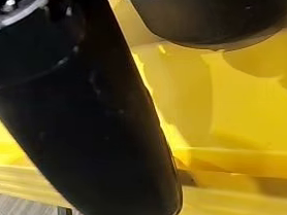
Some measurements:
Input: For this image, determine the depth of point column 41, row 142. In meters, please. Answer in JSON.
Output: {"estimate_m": 0.078}
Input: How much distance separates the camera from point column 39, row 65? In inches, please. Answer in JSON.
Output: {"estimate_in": 2.5}
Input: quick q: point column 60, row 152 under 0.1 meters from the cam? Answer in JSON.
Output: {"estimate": true}
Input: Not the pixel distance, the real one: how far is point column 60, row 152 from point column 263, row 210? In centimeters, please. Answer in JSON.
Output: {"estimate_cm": 8.8}
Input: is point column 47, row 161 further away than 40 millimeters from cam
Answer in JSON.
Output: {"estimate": true}
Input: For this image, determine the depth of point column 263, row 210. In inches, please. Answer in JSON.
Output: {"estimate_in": 5.0}
